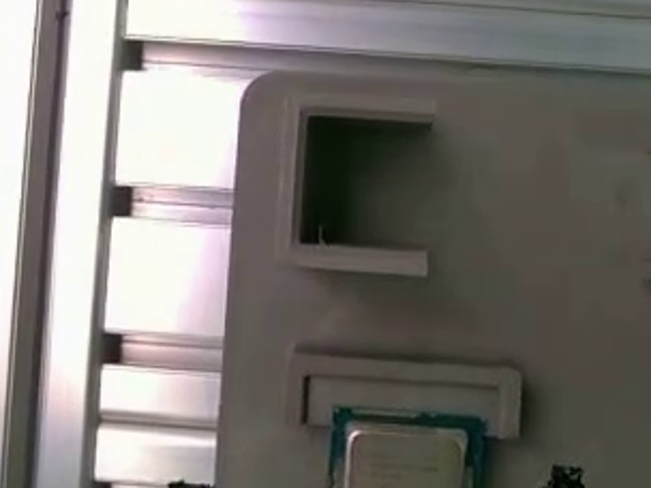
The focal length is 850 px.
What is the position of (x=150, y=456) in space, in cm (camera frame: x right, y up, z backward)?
(-4.7, -5.7, -23.2)

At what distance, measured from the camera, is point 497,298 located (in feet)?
0.725

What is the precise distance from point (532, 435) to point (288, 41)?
12.2 cm

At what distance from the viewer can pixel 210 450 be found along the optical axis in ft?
0.757

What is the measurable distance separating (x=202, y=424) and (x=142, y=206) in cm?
6.1

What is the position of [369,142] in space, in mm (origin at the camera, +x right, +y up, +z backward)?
(11, 27, -220)

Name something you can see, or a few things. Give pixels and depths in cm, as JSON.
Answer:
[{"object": "cpu", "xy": [399, 486], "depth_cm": 20.9}]

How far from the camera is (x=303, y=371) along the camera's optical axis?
0.212 m

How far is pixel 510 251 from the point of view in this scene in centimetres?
22.1

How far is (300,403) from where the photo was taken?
8.33 inches

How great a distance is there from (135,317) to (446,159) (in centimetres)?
9.3

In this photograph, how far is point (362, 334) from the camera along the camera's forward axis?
222 mm

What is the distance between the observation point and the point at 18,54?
0.227m

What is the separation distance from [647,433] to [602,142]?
7.6cm

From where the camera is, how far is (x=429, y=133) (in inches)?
8.65
